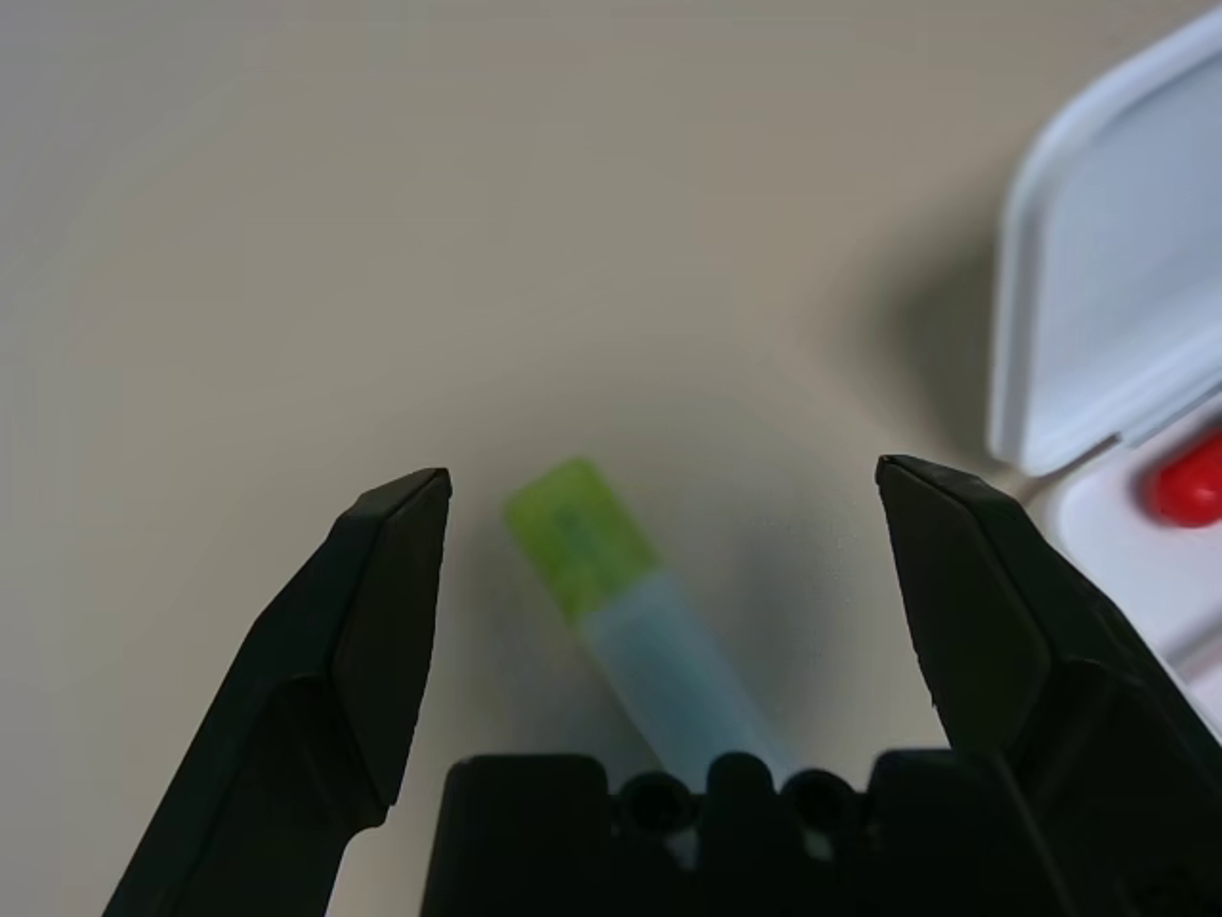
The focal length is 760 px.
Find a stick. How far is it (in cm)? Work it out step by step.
Location: (659, 660)
Edge pixels: (596, 667), (690, 608)
Size in pixels = √((690 - 596)² + (667 - 608)²) = 111 px
Actual size ≈ 2.6 cm
Depth = focal length × actual size / size in pixels = 760 × 2.6 / 111 = 17.8 cm
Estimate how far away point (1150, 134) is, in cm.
13.2
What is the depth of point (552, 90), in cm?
24.7
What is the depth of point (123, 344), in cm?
22.3
